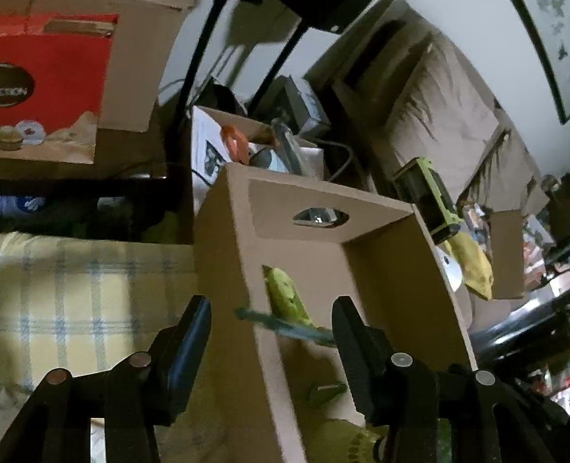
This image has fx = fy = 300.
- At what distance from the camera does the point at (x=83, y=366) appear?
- It's about 15.1 centimetres away.
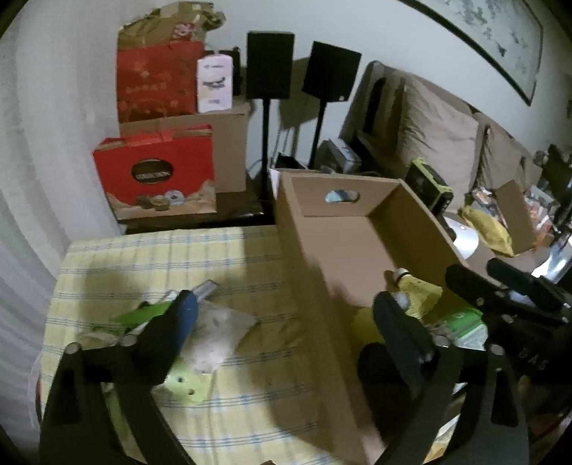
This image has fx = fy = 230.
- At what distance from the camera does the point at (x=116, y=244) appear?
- It's about 29.9 centimetres away.
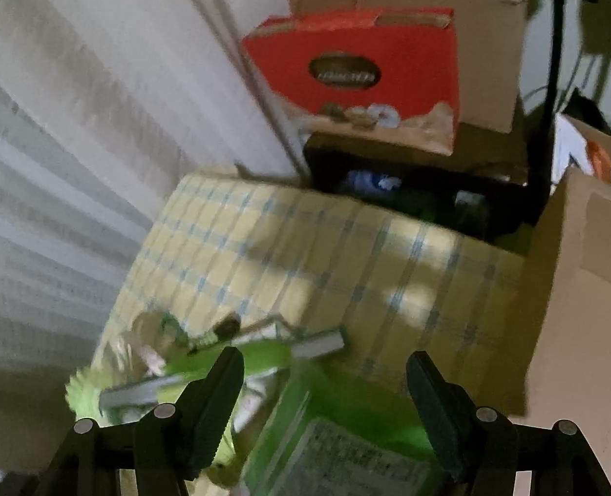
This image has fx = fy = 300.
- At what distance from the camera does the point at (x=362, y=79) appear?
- It's about 38.9 centimetres away.
